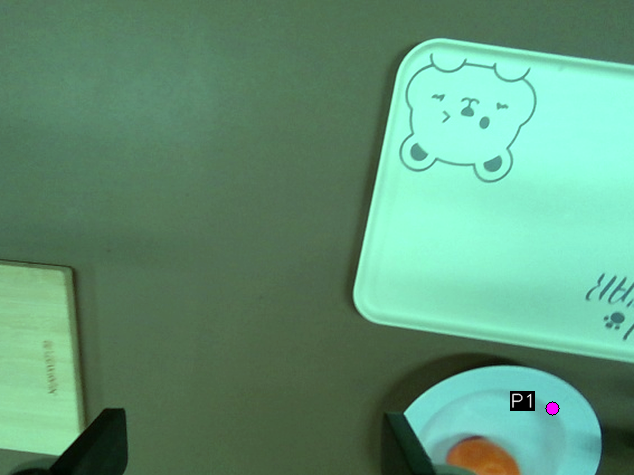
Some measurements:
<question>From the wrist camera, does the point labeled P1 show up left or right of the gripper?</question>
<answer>right</answer>
